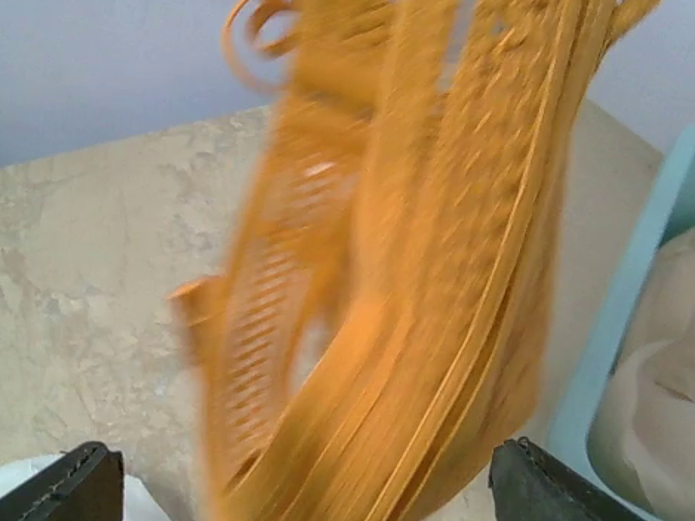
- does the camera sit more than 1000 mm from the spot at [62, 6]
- nope
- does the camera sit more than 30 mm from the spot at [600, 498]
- yep
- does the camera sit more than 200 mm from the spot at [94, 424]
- yep
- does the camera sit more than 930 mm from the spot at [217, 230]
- nope
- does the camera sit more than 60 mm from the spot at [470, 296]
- yep
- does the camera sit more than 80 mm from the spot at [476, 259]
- yep
